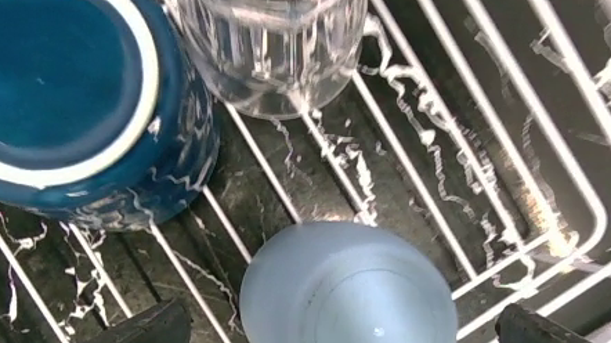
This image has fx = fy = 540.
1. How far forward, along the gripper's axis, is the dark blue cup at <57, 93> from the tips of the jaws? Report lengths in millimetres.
Something like 62 millimetres.
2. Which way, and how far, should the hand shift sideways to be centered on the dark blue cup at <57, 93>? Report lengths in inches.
3.6 inches left or so.
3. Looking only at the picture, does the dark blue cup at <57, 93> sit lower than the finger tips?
No.
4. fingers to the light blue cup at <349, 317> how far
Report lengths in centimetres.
Approximately 0.6 centimetres.
